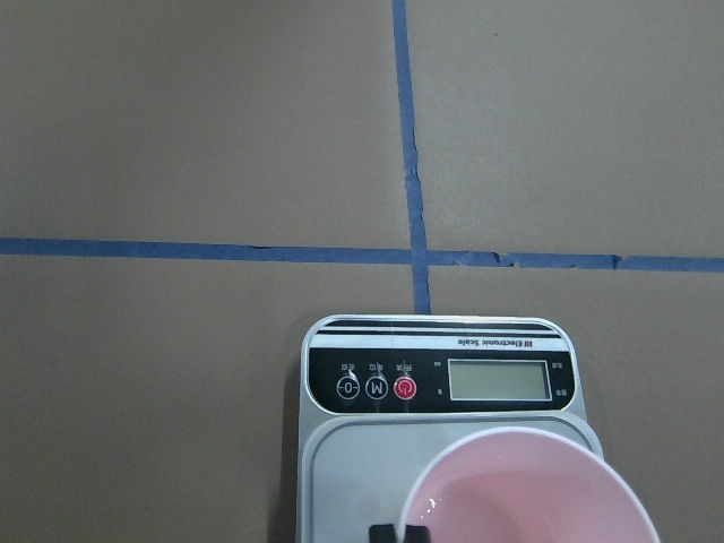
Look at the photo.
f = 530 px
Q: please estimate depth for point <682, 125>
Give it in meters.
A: 0.382 m
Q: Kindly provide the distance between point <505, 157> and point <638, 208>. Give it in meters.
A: 0.095 m
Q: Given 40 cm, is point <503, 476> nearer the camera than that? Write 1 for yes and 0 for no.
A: 1
